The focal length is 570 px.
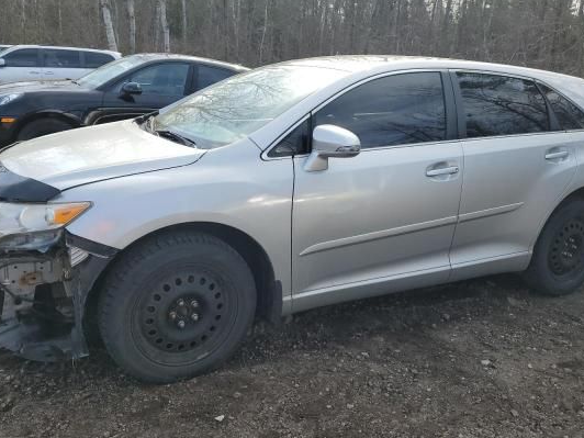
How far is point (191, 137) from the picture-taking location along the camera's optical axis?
10.8 feet

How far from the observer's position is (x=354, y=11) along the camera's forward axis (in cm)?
3447

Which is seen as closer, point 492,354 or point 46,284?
point 46,284

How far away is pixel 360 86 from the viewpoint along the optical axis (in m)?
3.38

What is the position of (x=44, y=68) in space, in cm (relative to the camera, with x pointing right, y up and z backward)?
(-606, 368, -1413)

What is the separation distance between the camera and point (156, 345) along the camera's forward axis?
286cm

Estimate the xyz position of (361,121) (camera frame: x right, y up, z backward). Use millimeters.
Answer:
(410, 574, -3365)

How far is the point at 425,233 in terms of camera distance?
11.5ft

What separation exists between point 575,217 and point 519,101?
0.99 m

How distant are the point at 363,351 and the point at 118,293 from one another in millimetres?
1474

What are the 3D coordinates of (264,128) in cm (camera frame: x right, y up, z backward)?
(-15, 49, -311)

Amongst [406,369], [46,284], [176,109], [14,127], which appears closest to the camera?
[46,284]

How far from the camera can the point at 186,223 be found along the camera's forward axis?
281 cm

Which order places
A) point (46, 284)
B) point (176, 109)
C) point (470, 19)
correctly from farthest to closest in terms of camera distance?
point (470, 19)
point (176, 109)
point (46, 284)

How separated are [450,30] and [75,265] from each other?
1429 inches

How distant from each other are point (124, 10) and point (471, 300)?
156ft

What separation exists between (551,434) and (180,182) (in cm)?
216

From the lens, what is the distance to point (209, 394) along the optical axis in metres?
2.88

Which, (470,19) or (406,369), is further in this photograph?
(470,19)

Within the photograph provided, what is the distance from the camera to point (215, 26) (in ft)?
149

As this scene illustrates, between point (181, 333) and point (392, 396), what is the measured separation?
3.71ft

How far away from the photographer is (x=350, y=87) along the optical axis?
3.34m
